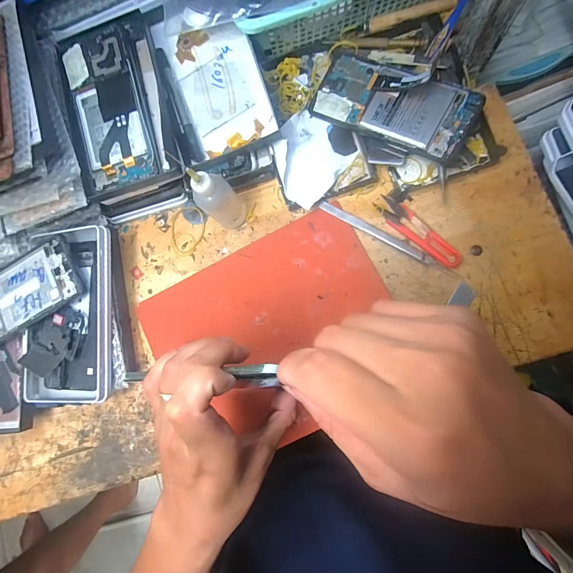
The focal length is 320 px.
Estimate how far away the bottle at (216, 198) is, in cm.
31.6
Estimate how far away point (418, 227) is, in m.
0.328
